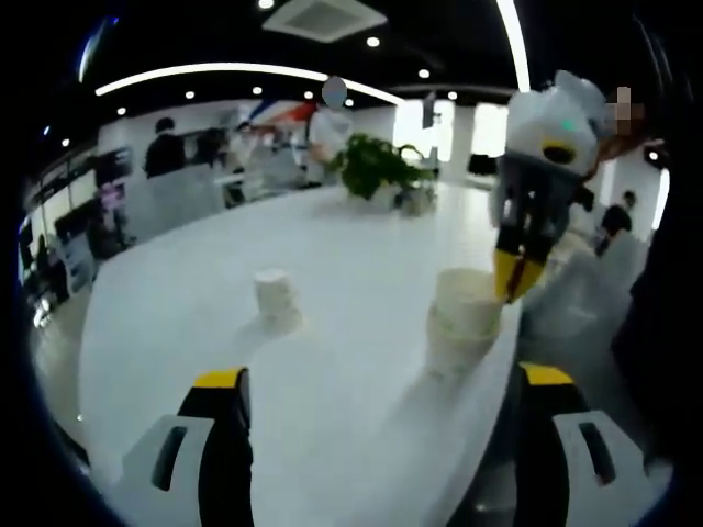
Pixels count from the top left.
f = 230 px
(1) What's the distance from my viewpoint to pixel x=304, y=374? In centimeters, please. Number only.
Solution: 24.9
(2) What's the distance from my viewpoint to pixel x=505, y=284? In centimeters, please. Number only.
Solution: 18.1
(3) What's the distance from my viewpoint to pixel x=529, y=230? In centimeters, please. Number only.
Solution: 17.1
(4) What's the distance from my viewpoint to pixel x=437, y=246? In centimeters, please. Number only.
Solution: 61.0
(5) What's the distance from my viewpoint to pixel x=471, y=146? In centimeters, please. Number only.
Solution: 427.4
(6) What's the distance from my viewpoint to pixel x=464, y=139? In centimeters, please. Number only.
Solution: 431.5
